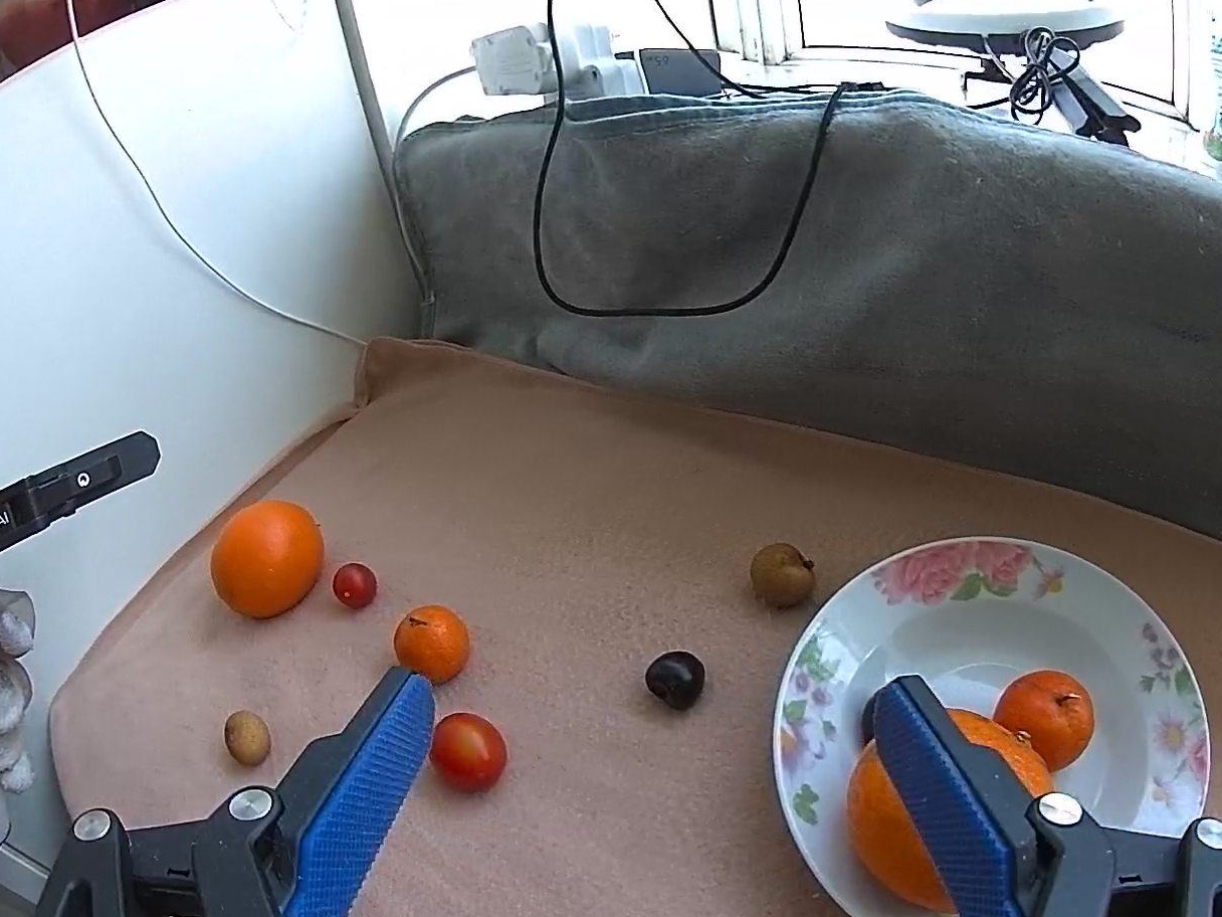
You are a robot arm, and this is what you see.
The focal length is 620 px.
### After turning this image a quarter turn counterclockwise, is the dark plum below or above the red tomato located at (467, 749)?
above

### To shift a digital zoom from framing the brownish fruit located at (782, 573) to framing the small mandarin located at (1045, 704), which horizontal direction must the view pan in the image, left or right?
right

### If a robot misplaced the small mandarin located at (1045, 704) onto the brownish fruit located at (782, 573)'s location, which direction in the image fixes it, right or left?
right

### If the image were flipped only top to bottom, which side of the red tomato located at (467, 749) would the dark plum be on, left or right?
right

